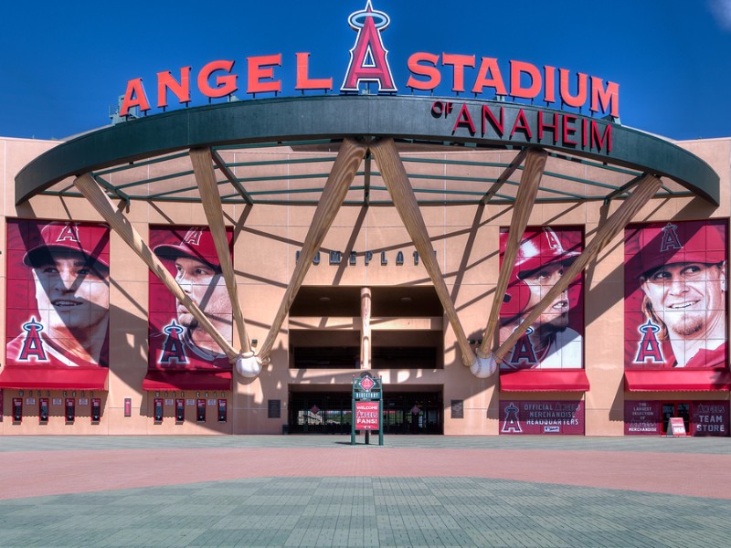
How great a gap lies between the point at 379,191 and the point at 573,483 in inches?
1002

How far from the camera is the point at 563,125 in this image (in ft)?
103

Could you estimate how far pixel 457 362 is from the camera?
42.8 m

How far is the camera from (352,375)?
4262cm

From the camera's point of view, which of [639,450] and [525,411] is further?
[525,411]

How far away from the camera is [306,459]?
2625 centimetres

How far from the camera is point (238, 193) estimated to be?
42.6 m

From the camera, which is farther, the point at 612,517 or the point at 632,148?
the point at 632,148

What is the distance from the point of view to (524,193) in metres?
33.9

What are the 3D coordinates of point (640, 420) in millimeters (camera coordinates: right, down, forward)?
(14966, 7993, 42062)

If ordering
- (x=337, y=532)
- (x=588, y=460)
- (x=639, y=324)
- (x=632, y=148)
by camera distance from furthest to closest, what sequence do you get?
(x=639, y=324) → (x=632, y=148) → (x=588, y=460) → (x=337, y=532)

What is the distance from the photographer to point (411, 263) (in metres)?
43.4

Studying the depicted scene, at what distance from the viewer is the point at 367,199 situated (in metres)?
42.6

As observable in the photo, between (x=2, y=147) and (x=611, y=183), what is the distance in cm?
3293

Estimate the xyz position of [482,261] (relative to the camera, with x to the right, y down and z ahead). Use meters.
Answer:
(6.55, -0.69, 43.38)

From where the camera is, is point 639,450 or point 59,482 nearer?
point 59,482

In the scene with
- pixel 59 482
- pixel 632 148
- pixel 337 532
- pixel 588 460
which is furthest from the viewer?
pixel 632 148

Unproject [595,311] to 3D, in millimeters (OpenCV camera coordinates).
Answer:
(12656, 2088, 42500)

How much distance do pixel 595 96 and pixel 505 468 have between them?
18037 millimetres

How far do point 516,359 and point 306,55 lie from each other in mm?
20691

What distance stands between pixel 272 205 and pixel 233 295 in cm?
761

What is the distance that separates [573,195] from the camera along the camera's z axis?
4225 centimetres

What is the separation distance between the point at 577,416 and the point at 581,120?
58.8ft
